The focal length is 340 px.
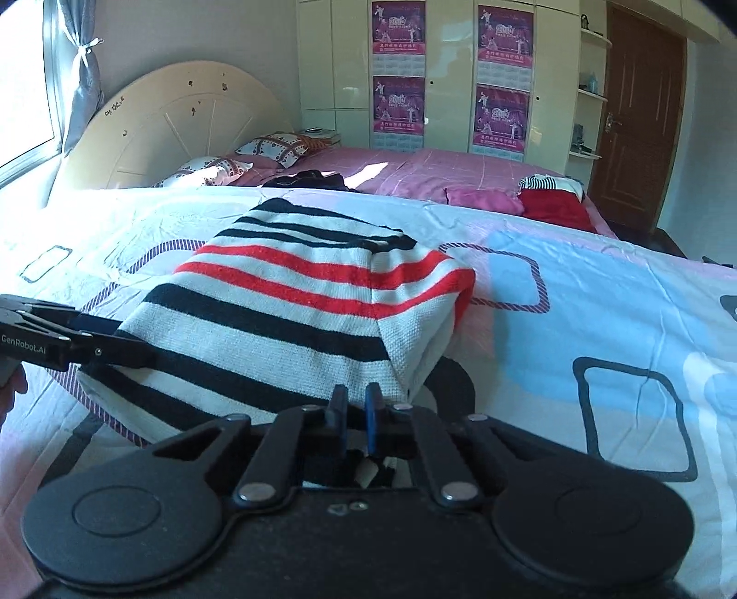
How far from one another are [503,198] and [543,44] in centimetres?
164.2

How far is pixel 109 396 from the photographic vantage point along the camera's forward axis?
175 mm

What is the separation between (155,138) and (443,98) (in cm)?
186.6

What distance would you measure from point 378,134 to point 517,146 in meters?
1.040

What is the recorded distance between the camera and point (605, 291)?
0.962 ft

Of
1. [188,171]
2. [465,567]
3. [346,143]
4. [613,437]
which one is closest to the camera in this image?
[465,567]

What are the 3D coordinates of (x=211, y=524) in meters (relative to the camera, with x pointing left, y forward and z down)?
(0.025, 0.046, 0.035)

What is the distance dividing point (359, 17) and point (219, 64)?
3.701ft

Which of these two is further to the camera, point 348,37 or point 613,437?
point 348,37

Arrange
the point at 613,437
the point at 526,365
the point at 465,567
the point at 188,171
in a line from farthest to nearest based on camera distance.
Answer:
1. the point at 188,171
2. the point at 526,365
3. the point at 613,437
4. the point at 465,567

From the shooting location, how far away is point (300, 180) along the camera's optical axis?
3.388ft

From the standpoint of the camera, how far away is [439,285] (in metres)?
0.233

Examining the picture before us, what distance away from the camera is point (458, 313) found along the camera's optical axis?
0.272 metres

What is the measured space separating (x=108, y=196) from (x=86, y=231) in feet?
0.798

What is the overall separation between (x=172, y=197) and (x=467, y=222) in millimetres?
523

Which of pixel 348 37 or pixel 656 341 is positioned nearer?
pixel 656 341

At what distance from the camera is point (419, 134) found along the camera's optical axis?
2272mm

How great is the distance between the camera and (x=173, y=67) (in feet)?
3.785

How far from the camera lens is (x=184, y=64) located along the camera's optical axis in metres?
1.201

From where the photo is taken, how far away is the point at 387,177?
4.797ft

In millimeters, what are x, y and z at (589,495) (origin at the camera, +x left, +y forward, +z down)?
(-44, 49, 35)

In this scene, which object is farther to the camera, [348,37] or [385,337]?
[348,37]

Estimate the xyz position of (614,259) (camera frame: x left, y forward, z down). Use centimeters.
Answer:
(-31.9, 34.6, -6.9)
